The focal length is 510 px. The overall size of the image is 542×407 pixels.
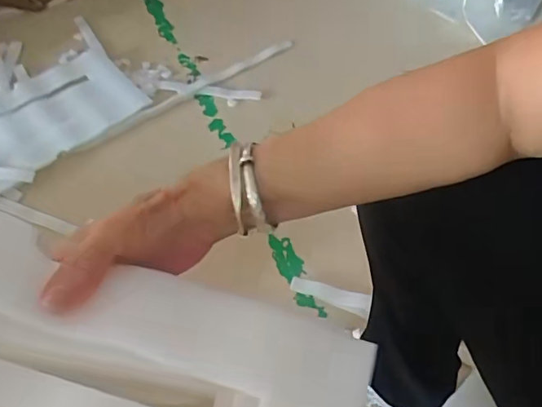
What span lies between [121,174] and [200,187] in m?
0.60

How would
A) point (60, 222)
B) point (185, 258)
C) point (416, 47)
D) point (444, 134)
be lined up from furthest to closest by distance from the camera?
1. point (416, 47)
2. point (60, 222)
3. point (185, 258)
4. point (444, 134)

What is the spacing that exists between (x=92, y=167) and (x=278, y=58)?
42.4 centimetres

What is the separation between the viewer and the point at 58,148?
35.53 inches

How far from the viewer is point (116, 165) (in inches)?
34.76

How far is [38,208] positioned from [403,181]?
0.72 metres

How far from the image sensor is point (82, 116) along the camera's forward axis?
3.129 ft

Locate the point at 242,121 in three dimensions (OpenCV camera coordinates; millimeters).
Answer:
(-49, -150, 961)

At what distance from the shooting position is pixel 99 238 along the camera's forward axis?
27.2cm

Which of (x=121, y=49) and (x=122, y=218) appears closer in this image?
(x=122, y=218)

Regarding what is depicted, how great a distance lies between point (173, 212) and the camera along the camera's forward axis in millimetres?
301

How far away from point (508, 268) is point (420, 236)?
8.0 cm

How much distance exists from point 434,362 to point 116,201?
570mm

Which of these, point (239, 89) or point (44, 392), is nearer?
point (44, 392)

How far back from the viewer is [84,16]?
46.61 inches

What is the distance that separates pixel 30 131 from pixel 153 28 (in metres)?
0.35

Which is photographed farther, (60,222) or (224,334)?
(60,222)

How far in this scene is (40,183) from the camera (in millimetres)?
881

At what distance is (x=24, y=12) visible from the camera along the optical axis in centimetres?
118.6

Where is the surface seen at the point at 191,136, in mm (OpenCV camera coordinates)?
(-137, -115, 919)

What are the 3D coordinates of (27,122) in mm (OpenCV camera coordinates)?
(-418, -137, 939)

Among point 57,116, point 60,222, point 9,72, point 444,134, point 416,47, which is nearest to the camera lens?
point 444,134

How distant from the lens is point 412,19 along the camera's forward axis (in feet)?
3.69
